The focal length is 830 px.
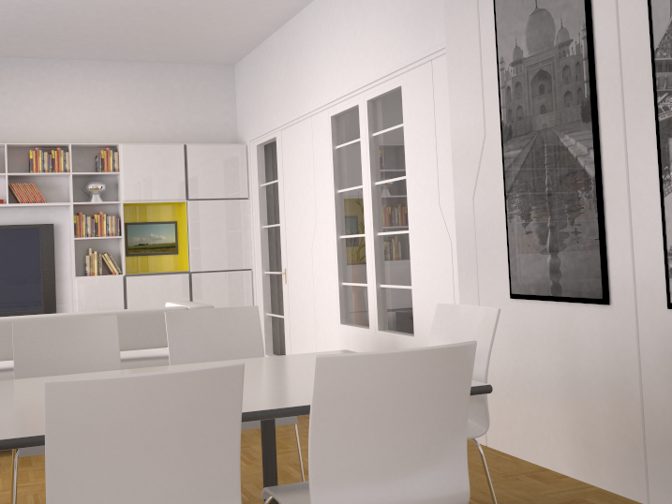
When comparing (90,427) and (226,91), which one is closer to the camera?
(90,427)

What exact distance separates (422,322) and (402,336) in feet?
1.12

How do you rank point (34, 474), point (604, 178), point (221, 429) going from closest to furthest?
point (221, 429)
point (604, 178)
point (34, 474)

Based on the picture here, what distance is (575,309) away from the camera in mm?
4180

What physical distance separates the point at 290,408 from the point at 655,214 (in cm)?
199

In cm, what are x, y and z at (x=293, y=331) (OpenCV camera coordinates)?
(-43, 80, 847)

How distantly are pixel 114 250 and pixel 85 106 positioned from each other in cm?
170

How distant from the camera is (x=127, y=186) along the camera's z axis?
915 centimetres

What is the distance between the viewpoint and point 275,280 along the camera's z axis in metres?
9.58

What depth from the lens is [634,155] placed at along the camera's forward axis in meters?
3.75

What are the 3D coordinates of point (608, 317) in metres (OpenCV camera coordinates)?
(1.27, 0.30, 3.97)

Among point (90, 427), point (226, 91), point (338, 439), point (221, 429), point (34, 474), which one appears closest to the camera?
point (90, 427)

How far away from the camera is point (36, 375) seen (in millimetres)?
3716

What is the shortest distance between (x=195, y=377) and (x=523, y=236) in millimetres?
2898

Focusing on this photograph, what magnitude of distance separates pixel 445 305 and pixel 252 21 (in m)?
5.31

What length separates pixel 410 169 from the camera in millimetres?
6029

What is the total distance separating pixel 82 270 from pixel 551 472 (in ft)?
20.8

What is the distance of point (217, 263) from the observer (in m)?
9.54

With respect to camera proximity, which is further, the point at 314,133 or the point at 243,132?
the point at 243,132

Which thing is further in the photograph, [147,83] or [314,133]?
[147,83]

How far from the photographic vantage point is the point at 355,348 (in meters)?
7.07

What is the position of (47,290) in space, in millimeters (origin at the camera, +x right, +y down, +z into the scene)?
(-3172, 429, 9010)

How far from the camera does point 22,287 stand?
891 cm
